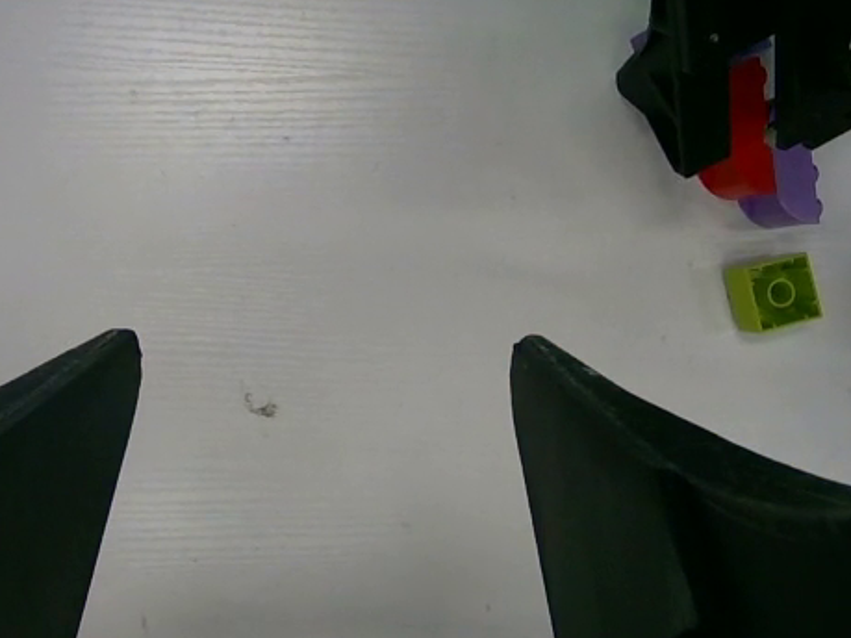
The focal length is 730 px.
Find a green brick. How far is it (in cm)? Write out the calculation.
Position in the image: (772, 292)
Edge pixels: (731, 303), (814, 284)
Span in pixels = √((814 − 731)² + (303 − 284)²) = 85 px
Actual span ≈ 3.8 cm
Distance = focal length × actual span ÷ span in pixels = 730 × 3.8 ÷ 85 = 32.6 cm
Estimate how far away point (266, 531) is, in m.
0.343
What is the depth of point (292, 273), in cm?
34.7
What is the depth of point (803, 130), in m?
0.266
